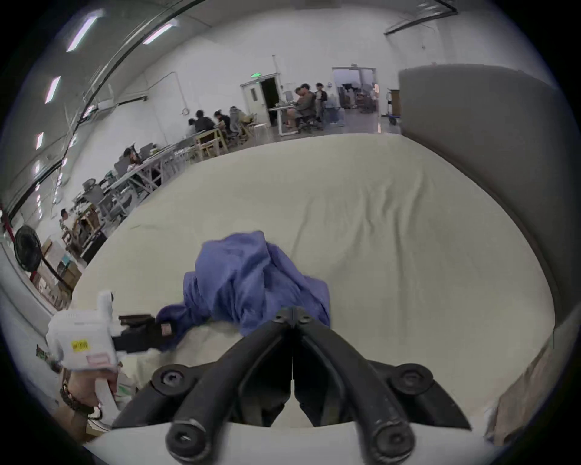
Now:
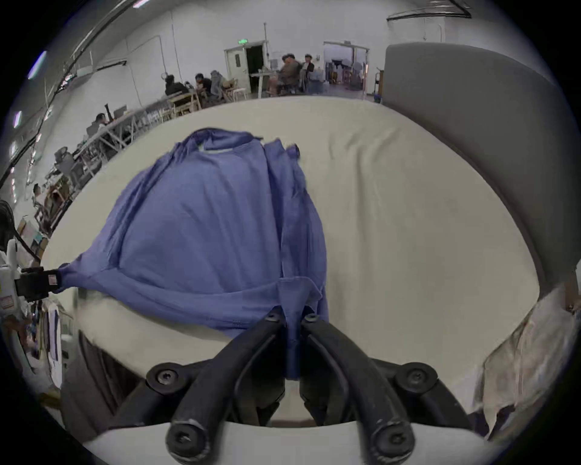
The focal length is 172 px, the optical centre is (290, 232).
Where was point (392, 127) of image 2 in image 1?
[419, 173]
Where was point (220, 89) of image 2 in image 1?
[239, 125]
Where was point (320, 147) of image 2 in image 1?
[359, 218]
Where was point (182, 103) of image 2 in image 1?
[206, 140]
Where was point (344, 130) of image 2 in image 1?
[377, 187]
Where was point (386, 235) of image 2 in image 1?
[421, 320]
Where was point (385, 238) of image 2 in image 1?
[420, 322]
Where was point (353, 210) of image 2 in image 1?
[395, 298]
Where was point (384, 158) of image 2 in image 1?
[419, 223]
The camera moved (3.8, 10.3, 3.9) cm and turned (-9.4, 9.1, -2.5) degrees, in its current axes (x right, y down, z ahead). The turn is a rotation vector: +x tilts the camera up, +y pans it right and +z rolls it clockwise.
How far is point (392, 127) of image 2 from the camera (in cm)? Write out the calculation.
Same point in image 1: (419, 173)
Lens distortion: too large to triangulate
Depth by eye ≈ 51.2 cm
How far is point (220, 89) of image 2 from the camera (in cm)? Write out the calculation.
Same point in image 1: (239, 125)
Lens distortion: too large to triangulate
Depth by eye ≈ 321.5 cm
